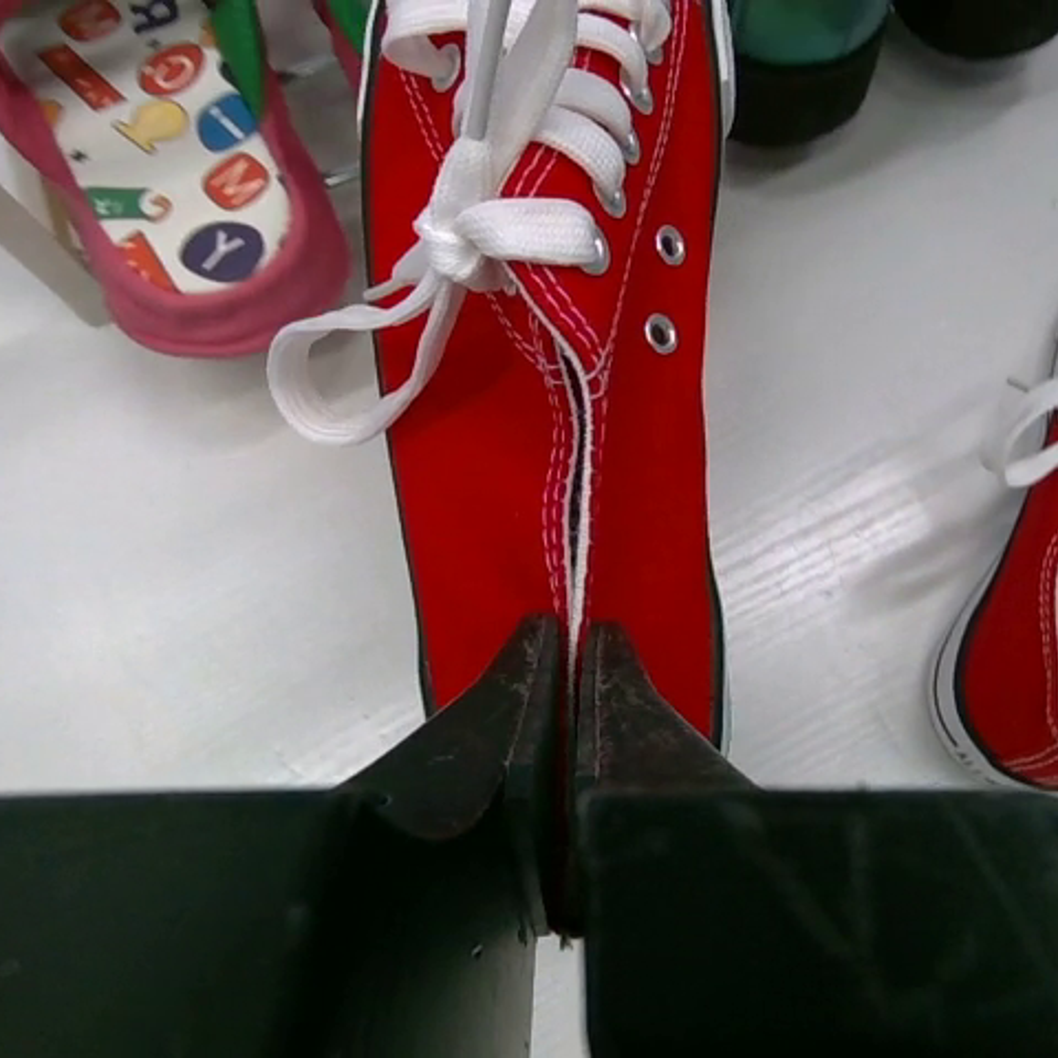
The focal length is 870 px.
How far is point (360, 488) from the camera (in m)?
0.330
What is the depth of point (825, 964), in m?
0.030
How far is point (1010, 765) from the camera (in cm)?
26.5
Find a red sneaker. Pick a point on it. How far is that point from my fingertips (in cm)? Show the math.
Where the fingertips would meet: at (576, 635), depth ≈ 14.9 cm
Red sneaker: at (543, 188), depth ≈ 14.3 cm
Ahead = object depth − fingertip depth = 14.3 − 14.9 = -0.6 cm
Right of the fingertips ≈ -0.5 cm
Down from the fingertips ≈ -7.5 cm
Total distance = √(ahead² + right² + down²) = √((-0.6)² + (-0.5)² + (-7.5)²) = 7.5 cm
